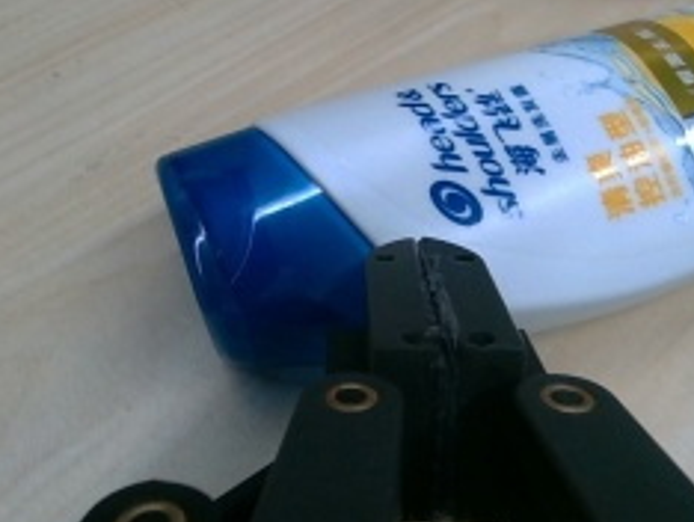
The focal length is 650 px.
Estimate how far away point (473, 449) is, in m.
0.077
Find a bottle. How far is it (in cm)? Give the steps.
Position in the image: (609, 155)
Edges: (529, 51), (597, 312)
Size in the image = √((597 − 529)² + (312 − 51)²) = 270 px
Physical size ≈ 5.6 cm
Distance from the camera = focal length × physical size ÷ size in the image = 650 × 5.6 ÷ 270 = 13.5 cm
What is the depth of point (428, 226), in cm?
11.1
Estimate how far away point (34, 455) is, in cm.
12.3
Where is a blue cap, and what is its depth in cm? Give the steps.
Position in the image: (277, 250)
Edges: (194, 280), (354, 227)
Size in the image = √((354 − 194)² + (280 − 227)²) = 169 px
Physical size ≈ 3.0 cm
Distance from the camera = focal length × physical size ÷ size in the image = 650 × 3.0 ÷ 169 = 11.5 cm
